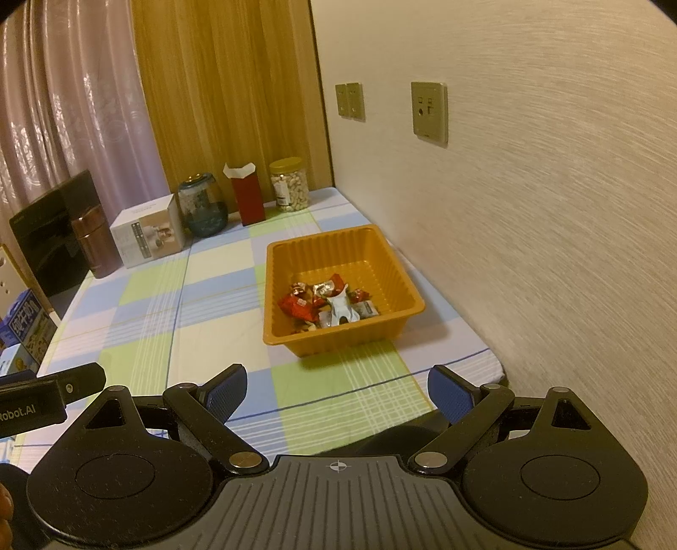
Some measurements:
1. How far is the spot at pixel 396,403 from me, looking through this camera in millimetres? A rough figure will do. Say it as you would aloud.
three hundred sixty-three millimetres
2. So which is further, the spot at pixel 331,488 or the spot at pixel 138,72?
the spot at pixel 138,72
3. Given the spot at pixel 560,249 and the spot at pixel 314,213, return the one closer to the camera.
the spot at pixel 560,249
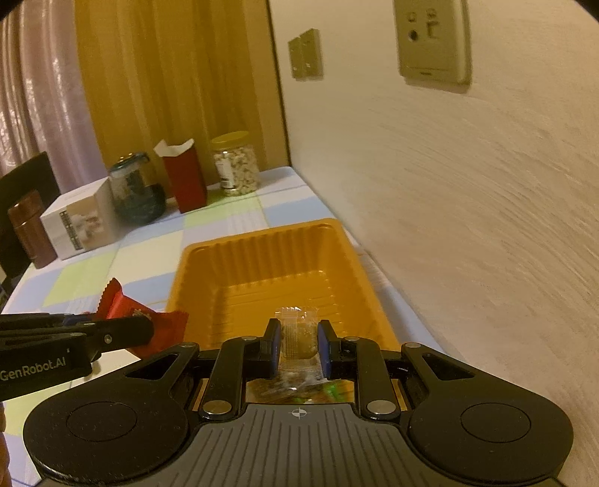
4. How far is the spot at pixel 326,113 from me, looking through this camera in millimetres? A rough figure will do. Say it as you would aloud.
four hundred ten millimetres
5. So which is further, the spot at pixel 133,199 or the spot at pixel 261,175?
the spot at pixel 261,175
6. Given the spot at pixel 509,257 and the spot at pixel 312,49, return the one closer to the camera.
the spot at pixel 509,257
